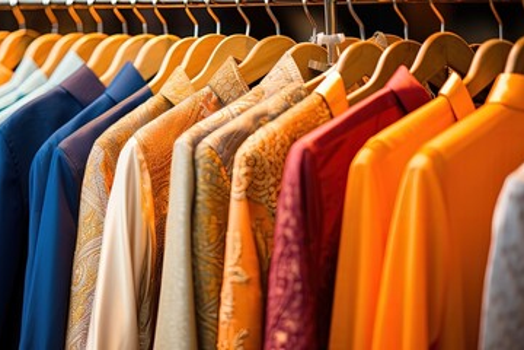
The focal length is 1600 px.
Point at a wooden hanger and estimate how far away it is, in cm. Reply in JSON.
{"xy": [387, 67], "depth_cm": 270.9}
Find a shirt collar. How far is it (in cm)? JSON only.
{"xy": [457, 96], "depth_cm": 256.1}
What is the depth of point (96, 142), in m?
2.762
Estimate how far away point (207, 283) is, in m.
2.577
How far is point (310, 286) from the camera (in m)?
2.436
